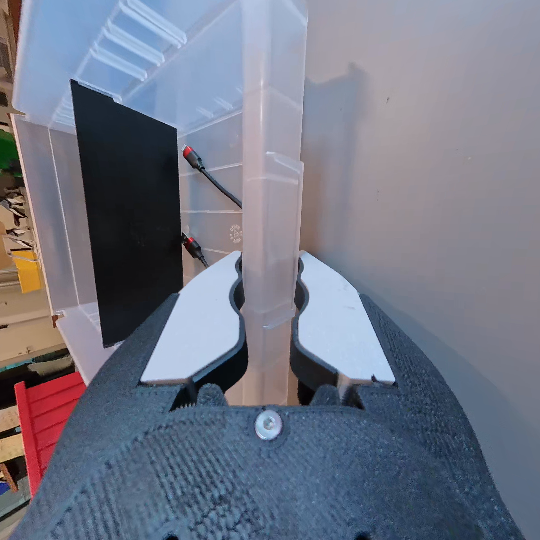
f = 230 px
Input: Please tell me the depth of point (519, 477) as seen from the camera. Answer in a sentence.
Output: Point (519, 477) appears at a camera distance of 9 cm.
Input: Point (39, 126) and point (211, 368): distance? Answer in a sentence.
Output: The distance from point (39, 126) to point (211, 368) is 32 cm.
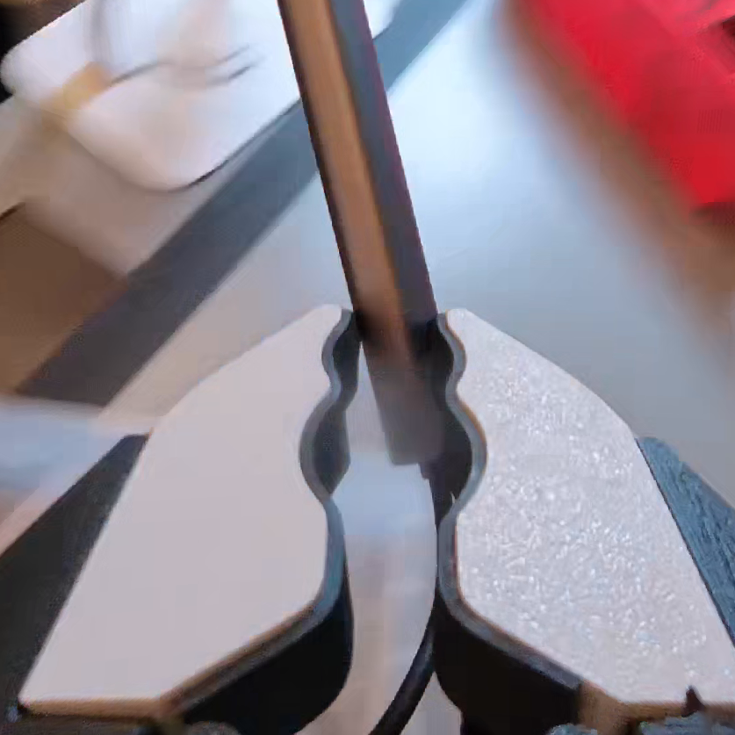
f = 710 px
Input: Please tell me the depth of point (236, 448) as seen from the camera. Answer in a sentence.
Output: Point (236, 448) appears at a camera distance of 9 cm.
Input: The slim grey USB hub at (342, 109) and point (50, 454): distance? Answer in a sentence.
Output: The distance from the slim grey USB hub at (342, 109) to point (50, 454) is 26 cm.
